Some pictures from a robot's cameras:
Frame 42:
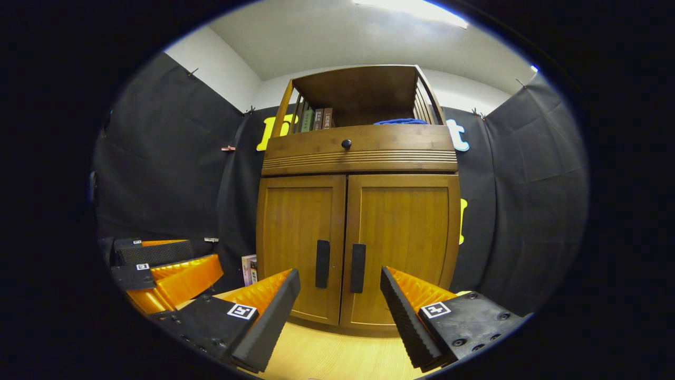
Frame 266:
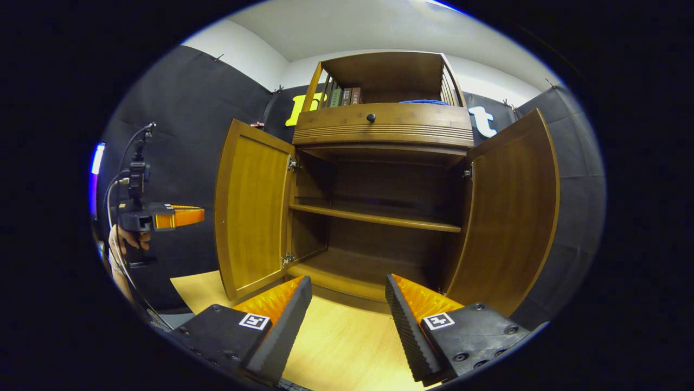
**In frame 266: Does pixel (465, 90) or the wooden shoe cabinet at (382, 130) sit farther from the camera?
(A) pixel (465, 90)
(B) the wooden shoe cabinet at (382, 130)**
A

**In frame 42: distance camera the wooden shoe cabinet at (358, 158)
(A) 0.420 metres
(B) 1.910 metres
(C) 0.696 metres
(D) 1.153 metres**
A

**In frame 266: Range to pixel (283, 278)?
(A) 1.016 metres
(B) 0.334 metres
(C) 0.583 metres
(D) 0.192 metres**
C

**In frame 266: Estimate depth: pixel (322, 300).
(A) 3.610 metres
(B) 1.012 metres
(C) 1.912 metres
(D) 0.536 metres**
D

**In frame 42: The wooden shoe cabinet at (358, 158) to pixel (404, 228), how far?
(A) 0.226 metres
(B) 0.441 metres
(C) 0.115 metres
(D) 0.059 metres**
A

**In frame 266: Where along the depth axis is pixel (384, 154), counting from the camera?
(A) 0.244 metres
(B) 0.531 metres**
B

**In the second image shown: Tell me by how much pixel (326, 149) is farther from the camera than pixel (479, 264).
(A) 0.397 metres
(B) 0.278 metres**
B

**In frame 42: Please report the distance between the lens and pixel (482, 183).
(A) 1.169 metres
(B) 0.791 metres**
B

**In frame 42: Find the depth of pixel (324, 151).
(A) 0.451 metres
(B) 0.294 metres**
A

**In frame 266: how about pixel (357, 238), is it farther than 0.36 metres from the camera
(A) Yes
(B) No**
A

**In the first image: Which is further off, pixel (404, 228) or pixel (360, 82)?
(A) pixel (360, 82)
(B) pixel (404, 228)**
A

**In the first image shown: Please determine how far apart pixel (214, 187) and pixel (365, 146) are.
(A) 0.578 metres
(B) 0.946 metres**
B

